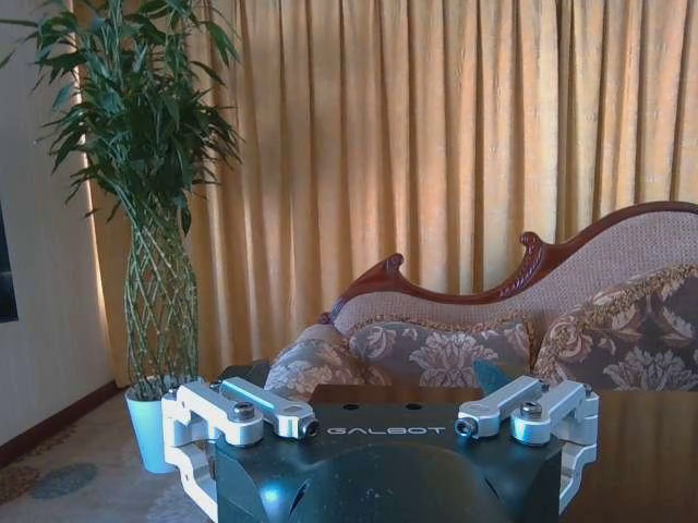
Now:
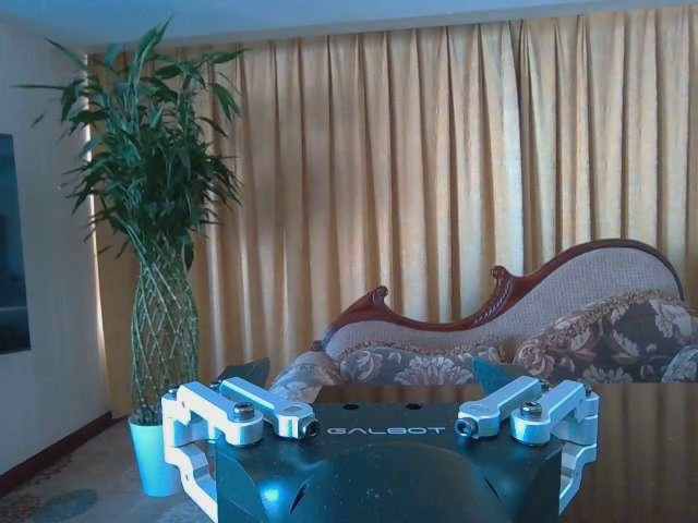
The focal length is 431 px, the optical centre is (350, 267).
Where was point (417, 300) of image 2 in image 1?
[436, 268]
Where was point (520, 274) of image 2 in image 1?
[553, 241]
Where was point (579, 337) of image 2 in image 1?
[622, 314]
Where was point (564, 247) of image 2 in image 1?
[603, 211]
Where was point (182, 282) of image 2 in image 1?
[178, 248]
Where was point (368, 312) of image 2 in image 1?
[380, 282]
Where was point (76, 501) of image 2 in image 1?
[75, 476]
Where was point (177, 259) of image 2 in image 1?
[172, 223]
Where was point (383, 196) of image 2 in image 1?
[400, 153]
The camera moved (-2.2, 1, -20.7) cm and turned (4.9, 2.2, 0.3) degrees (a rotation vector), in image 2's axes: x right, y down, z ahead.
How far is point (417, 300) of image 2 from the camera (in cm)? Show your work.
In image 1: (436, 268)
Lens distortion: small
Without the rotation = (436, 268) rotated by (-4.9, -2.2, -0.3) degrees = (419, 304)
Disparity in y = 304 - 300 = 4 px, too small to triangulate
Estimated depth ≈ 256.4 cm
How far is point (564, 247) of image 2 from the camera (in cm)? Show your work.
In image 1: (603, 211)
Lens distortion: small
Without the rotation = (603, 211) rotated by (-4.9, -2.2, -0.3) degrees = (579, 248)
Disparity in x = 579 - 564 = 15 px
Pixels from centre = 579 - 350 = 229 px
Depth = (focal length × move right - pixels from centre × move ahead) / disparity = (431 × (-2.2) - 229 × (-20.7)) / 15 = (-948.2 - (-4740.3)) / 15 = 3792.1 / 15 = 252.8 cm
